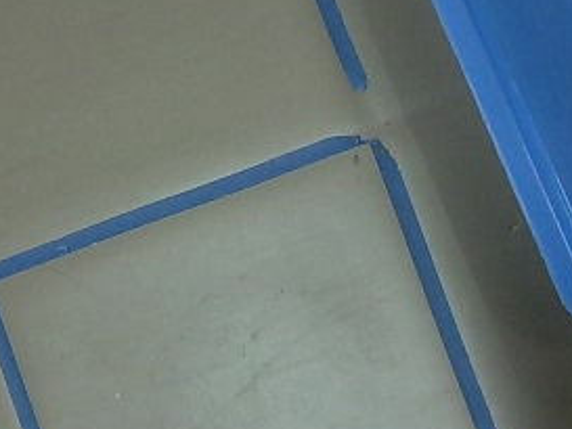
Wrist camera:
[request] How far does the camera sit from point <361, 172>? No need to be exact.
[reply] 524 mm
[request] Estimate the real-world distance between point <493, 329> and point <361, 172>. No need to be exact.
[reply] 108 mm
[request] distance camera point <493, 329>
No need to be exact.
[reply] 522 mm
